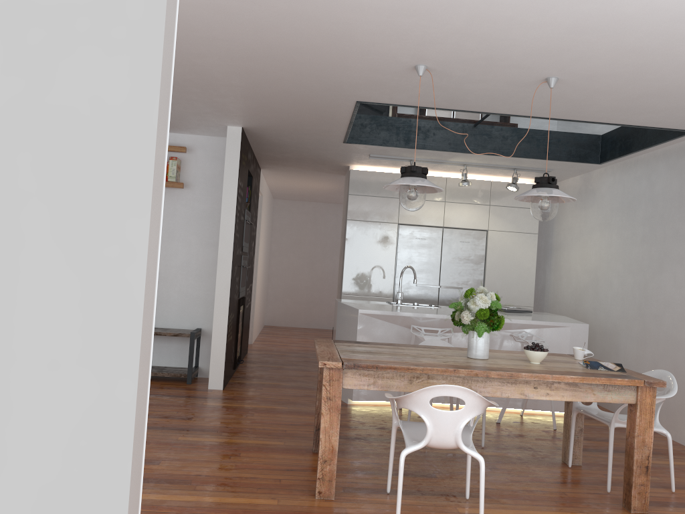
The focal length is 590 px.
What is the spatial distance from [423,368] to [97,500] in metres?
2.14

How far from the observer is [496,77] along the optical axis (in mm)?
3774

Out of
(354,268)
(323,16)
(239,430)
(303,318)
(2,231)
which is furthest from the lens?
(303,318)

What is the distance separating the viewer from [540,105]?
431 cm

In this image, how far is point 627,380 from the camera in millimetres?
3216

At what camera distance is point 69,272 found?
48.2 inches

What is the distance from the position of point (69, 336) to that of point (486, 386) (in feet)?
8.09

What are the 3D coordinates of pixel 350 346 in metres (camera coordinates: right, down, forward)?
(0.05, 0.57, 3.79)

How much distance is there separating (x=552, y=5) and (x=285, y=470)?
9.44ft

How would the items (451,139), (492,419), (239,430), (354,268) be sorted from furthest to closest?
(354,268) > (451,139) > (492,419) > (239,430)

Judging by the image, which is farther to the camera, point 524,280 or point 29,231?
point 524,280

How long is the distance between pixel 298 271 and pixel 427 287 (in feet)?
16.0

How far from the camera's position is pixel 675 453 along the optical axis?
451cm

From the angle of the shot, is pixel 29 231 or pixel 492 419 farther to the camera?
pixel 492 419

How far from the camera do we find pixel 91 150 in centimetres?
123

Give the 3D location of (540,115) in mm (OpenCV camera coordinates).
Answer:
(1521, -1089, 4566)

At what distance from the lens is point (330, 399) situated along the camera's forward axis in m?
3.15

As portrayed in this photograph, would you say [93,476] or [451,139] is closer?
[93,476]

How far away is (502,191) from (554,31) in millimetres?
4460

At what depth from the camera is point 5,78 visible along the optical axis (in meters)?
1.22

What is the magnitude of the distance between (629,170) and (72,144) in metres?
5.78

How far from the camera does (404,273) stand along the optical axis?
23.9 feet

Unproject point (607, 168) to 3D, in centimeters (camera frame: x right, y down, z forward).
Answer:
(281, -94, 631)
